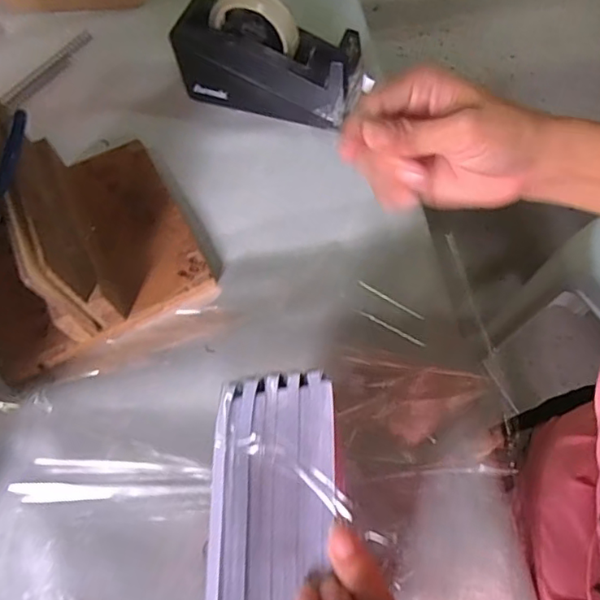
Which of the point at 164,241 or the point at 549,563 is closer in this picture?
the point at 549,563

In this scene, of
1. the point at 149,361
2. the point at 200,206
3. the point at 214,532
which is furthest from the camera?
the point at 200,206

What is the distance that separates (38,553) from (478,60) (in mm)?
1811

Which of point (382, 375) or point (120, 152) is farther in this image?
point (120, 152)

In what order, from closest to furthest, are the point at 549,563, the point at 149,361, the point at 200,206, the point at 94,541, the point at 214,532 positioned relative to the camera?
the point at 214,532 → the point at 549,563 → the point at 94,541 → the point at 149,361 → the point at 200,206

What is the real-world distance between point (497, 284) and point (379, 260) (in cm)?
98.9

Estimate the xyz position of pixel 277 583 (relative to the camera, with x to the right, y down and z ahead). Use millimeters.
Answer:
(-9, 124, 243)

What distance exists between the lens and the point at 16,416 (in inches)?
18.84

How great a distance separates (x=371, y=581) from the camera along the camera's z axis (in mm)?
228

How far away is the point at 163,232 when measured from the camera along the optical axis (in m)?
0.542

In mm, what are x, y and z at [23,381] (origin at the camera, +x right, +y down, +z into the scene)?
(-242, 71, 498)

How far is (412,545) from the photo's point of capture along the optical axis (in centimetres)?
41.9

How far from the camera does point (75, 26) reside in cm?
70.2

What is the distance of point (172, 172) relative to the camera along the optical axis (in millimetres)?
595

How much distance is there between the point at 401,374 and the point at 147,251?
27.0cm

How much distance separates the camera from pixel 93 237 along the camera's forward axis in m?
0.544

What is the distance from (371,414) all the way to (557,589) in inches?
7.30

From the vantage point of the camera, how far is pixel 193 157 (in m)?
0.606

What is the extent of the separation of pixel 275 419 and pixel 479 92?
198 mm

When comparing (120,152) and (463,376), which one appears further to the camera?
(120,152)

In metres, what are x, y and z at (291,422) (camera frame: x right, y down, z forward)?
(-0.004, 0.060, 0.271)

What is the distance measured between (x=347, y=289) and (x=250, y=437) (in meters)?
0.265

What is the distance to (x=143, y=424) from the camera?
1.546ft
